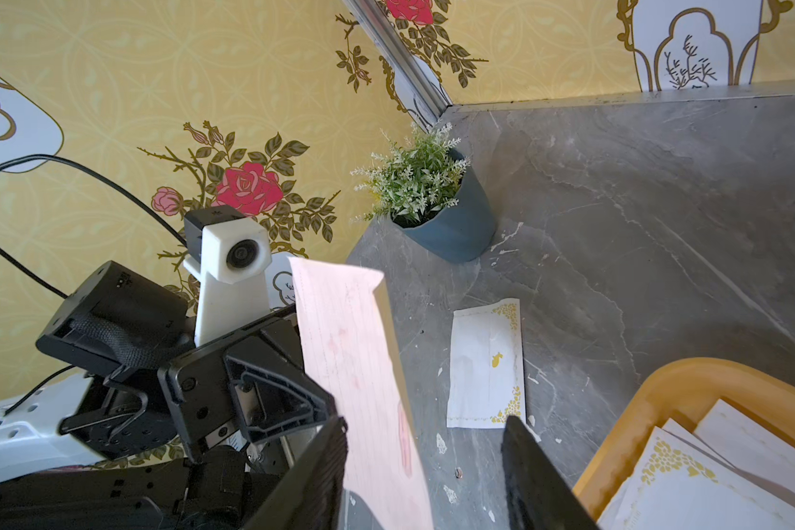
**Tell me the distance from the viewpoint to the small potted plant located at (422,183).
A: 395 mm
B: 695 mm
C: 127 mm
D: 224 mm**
A

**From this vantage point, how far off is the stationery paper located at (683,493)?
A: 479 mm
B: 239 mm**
B

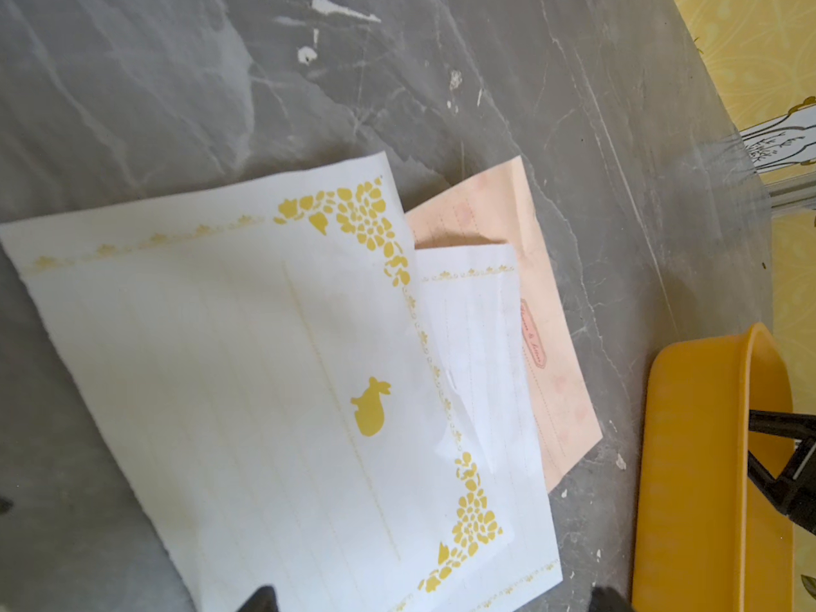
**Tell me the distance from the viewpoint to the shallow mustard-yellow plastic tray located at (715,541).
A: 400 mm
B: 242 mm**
B

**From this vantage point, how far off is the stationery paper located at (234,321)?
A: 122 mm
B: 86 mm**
A

